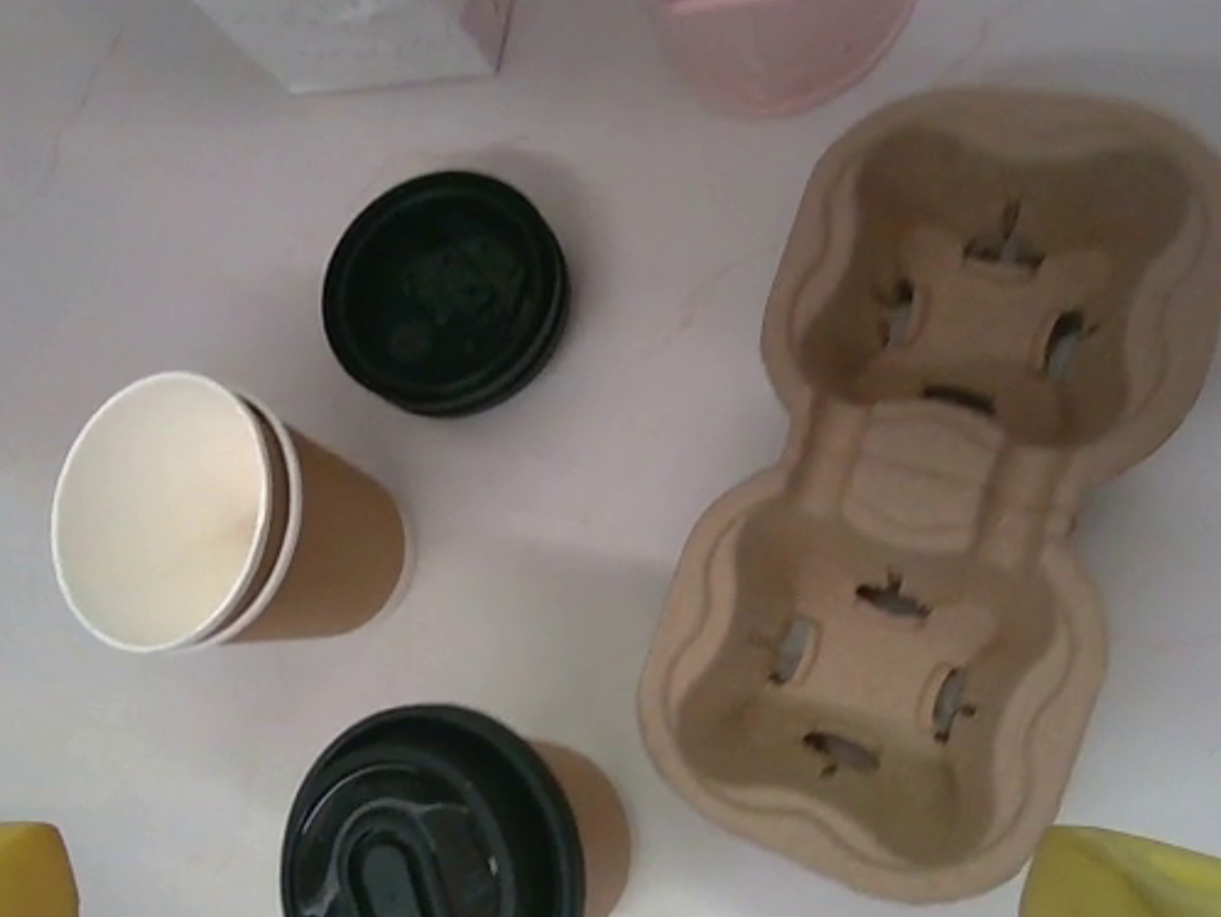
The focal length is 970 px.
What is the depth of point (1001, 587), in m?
0.26
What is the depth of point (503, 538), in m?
0.36
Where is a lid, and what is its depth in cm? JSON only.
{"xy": [432, 852], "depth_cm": 23.6}
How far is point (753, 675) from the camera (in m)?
0.29
